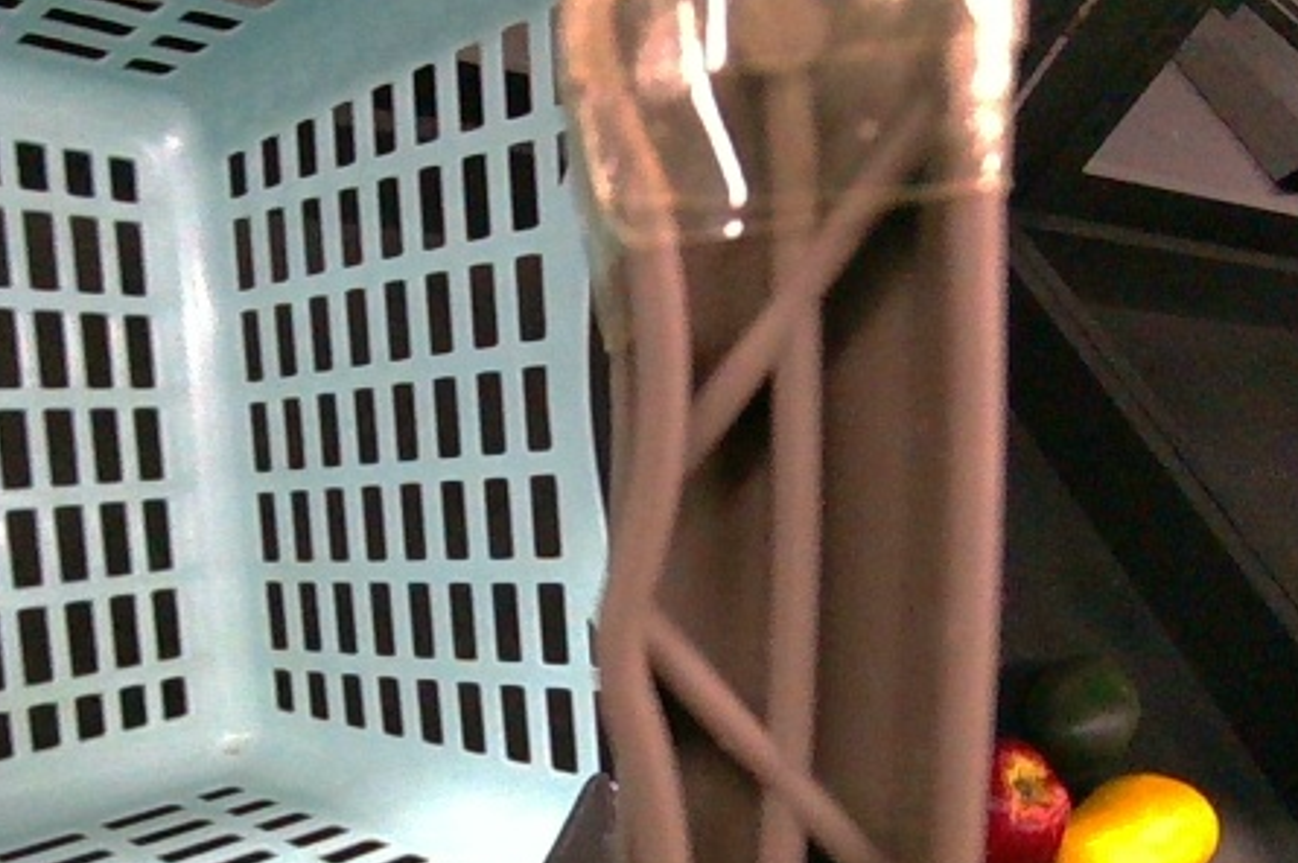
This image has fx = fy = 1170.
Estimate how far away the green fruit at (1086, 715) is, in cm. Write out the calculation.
True size ≈ 6.1 cm
Edges: (1047, 671), (1121, 754)
Size in pixels = sqrt((1121 - 1047)^2 + (754 - 671)^2) = 111 px
Distance = focal length * true size / size in pixels = 1170 * 6.1 / 111 = 64.3 cm
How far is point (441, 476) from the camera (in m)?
0.308
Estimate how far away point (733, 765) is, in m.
0.069
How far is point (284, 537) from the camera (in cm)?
34.5
